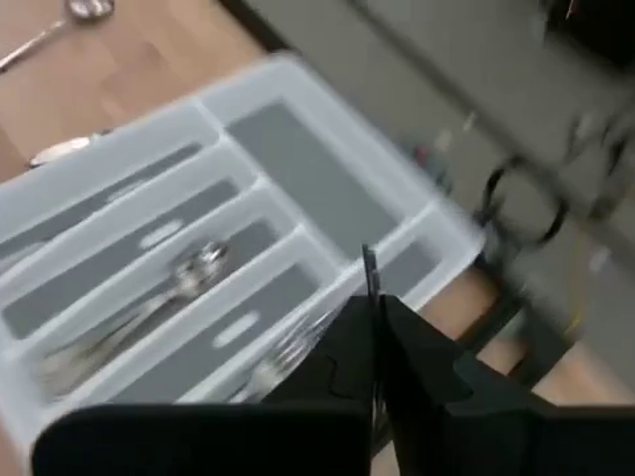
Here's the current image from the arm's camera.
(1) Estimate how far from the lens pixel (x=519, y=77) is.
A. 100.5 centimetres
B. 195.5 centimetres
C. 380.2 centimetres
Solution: B.
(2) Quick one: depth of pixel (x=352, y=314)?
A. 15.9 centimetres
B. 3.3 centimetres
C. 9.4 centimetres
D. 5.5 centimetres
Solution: C.
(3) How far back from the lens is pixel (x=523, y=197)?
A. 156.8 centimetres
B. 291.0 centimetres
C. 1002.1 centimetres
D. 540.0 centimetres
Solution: A.
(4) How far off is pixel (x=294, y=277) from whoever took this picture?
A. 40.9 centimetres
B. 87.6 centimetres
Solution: A.
